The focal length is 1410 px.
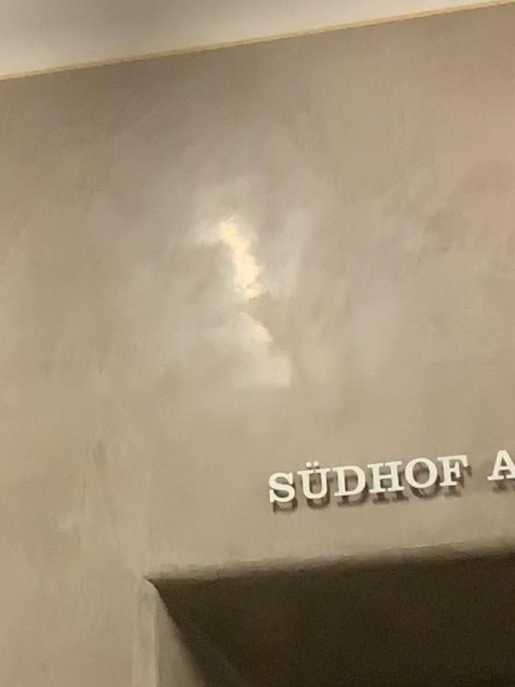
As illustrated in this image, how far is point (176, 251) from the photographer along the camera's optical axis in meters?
3.62

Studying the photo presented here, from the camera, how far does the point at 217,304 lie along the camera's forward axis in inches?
139

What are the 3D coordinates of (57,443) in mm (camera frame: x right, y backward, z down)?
(-489, -3436, 247)

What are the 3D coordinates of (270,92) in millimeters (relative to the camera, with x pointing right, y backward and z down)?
(32, -3787, -664)

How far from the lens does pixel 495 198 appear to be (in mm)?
3545

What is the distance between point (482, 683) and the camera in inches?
142

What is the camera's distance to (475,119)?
3.65 m

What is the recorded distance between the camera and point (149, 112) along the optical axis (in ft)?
12.5

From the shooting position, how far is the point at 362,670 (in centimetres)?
356

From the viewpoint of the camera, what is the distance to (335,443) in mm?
3329

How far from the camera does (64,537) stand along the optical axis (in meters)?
3.33
